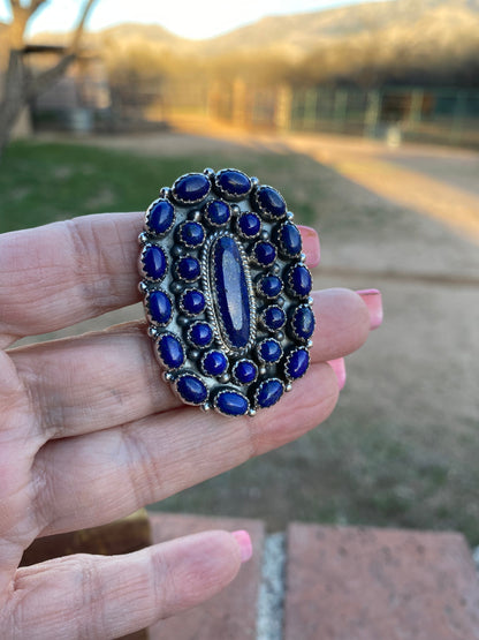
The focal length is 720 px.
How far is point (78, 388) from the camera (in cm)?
15.1
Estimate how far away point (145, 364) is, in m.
0.16
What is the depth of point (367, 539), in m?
0.20
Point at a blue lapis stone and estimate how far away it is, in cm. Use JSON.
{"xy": [232, 292], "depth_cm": 15.8}
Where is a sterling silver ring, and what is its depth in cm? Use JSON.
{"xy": [226, 291], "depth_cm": 15.8}
